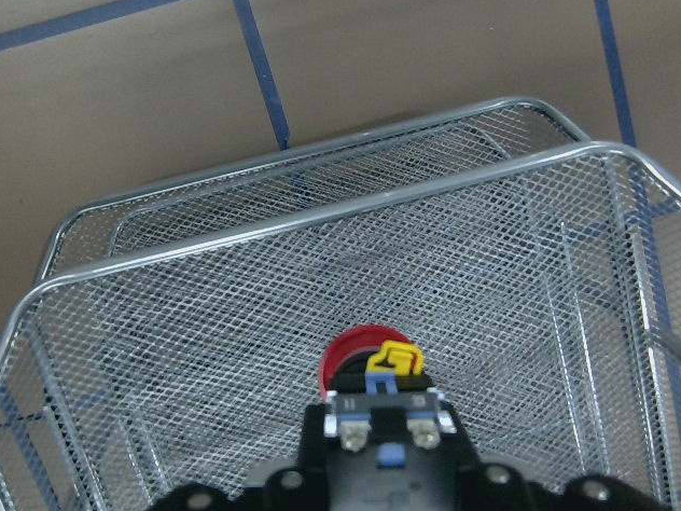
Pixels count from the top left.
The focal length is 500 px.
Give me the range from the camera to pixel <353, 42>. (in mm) About 332 mm from the camera.
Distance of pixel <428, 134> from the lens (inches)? Around 10.7 in.
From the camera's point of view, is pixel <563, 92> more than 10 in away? Yes.
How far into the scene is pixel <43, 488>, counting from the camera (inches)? That's 13.9 in.
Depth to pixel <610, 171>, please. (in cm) About 21.3 cm from the camera.
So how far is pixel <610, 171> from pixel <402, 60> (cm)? The distance is about 17.3 cm.
